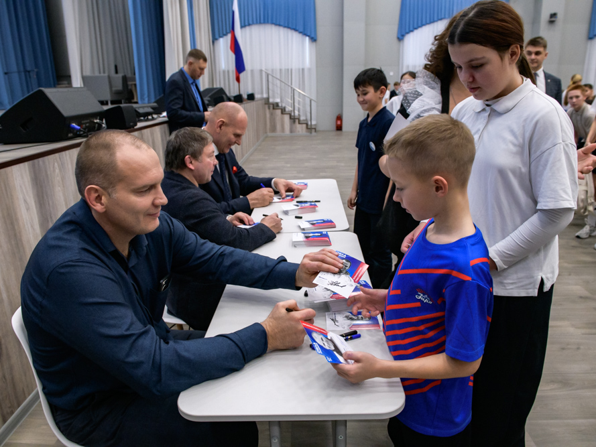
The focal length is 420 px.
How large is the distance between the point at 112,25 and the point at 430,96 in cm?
903

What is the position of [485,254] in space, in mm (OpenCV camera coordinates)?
(429, 71, 977)

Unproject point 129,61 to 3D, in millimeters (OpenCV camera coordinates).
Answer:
(-3776, -3609, 9325)

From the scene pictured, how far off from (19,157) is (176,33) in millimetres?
6978

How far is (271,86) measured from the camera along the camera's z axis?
11875 millimetres

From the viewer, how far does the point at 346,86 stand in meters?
11.7

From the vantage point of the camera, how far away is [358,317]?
125 centimetres

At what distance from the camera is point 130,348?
96 cm

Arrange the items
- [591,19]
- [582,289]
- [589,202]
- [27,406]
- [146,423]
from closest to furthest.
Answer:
1. [146,423]
2. [27,406]
3. [582,289]
4. [589,202]
5. [591,19]

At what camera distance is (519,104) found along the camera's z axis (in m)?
1.17

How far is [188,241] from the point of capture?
1448 millimetres

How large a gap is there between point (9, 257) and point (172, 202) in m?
0.74

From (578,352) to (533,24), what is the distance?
447 inches

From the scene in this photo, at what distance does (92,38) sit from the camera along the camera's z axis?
8131 millimetres

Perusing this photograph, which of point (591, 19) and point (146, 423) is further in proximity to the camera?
point (591, 19)

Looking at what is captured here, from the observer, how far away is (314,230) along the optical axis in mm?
2056

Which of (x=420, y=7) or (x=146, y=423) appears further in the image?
(x=420, y=7)

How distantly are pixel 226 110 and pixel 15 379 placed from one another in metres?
1.73

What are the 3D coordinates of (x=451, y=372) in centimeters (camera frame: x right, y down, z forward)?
(33, 32, 93)

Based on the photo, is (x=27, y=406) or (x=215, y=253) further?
(x=27, y=406)

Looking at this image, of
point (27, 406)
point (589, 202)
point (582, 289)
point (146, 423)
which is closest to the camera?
point (146, 423)

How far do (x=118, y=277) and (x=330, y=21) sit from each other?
39.4ft

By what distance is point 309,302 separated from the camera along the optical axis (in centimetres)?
135
